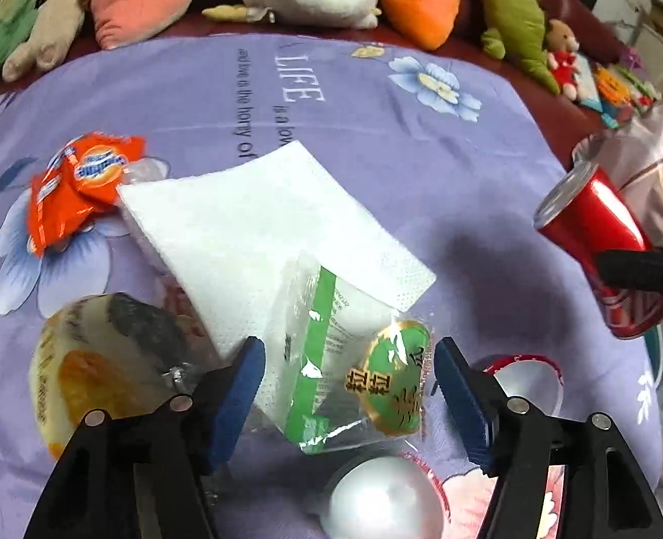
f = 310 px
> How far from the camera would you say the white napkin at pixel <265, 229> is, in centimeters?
It's 16.0 cm away.
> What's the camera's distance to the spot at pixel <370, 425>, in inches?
Depth: 4.4 in.
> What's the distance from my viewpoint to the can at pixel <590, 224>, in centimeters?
About 11.1 cm.
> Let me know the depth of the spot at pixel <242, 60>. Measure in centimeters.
27.7 cm from the camera.
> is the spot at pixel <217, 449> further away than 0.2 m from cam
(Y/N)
N
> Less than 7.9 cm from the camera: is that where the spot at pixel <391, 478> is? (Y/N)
N
